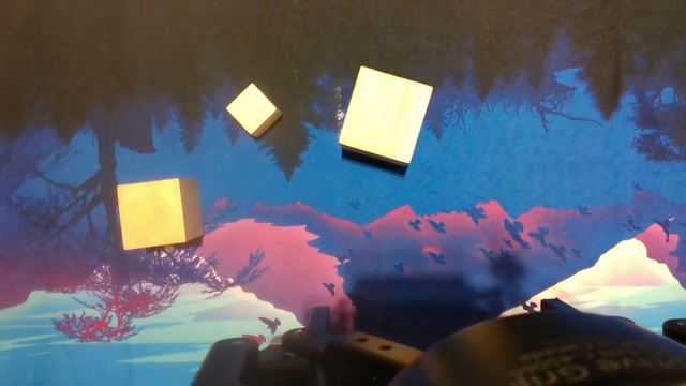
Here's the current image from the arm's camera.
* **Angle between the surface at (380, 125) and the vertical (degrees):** 85°
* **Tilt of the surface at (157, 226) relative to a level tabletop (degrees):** 1°
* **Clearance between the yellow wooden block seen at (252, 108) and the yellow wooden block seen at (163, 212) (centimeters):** 6.0cm
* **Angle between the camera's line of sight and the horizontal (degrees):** 89°
